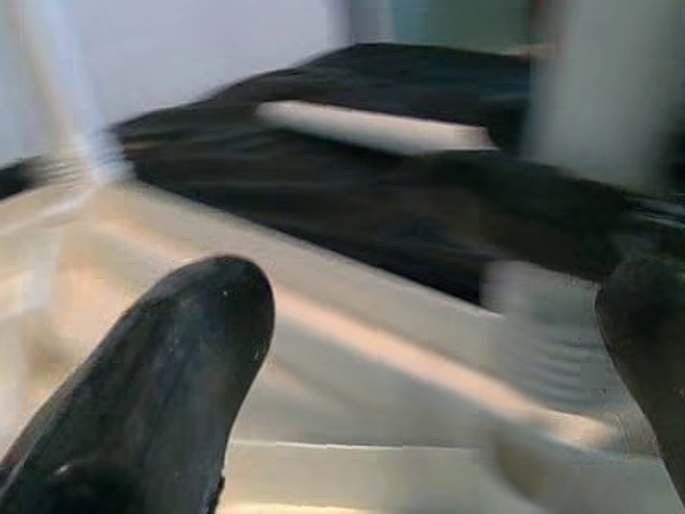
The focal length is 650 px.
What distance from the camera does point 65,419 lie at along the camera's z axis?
0.209 feet

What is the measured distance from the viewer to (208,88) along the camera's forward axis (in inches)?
33.70

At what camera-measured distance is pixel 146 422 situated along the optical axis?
6.5 cm

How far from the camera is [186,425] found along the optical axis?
73 millimetres

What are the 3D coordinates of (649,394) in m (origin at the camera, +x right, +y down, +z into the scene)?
(0.043, 0.019, 0.088)

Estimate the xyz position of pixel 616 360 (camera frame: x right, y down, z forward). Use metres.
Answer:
(0.043, 0.016, 0.100)

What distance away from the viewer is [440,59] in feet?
2.792

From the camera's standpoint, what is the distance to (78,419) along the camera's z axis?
0.064m

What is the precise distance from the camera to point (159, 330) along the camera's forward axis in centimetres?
7.4

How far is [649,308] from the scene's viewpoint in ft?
0.292

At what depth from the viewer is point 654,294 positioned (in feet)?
0.288

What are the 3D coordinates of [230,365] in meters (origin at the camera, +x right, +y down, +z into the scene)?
(-0.015, 0.014, 0.087)

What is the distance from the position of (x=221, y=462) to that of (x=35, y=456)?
0.096ft
